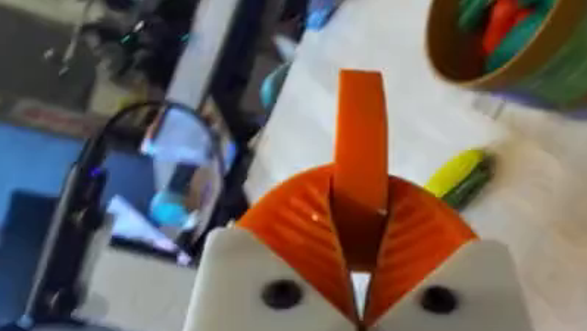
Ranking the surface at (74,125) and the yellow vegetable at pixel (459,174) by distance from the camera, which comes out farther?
surface at (74,125)

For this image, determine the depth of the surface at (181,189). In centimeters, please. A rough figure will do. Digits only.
182

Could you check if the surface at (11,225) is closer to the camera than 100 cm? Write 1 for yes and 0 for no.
0

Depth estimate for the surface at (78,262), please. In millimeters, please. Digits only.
437

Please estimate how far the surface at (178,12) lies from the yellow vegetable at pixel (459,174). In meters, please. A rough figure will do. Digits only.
3.25

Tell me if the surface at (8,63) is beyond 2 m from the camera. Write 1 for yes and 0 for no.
1

